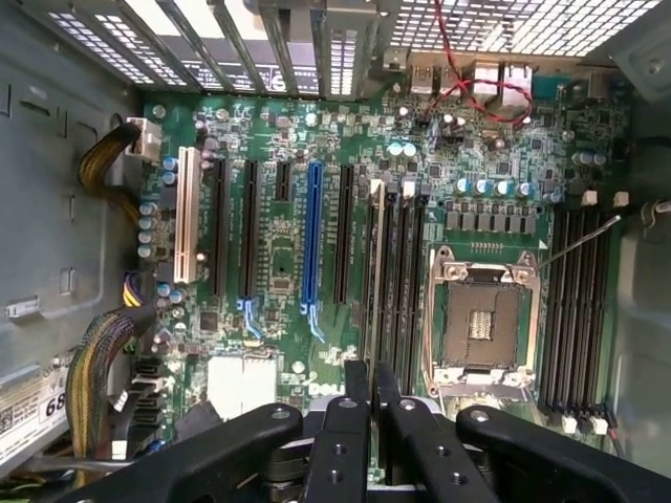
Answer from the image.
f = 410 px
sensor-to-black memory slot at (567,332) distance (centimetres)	28
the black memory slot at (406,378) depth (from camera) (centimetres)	28
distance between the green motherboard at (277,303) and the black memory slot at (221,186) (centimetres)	8
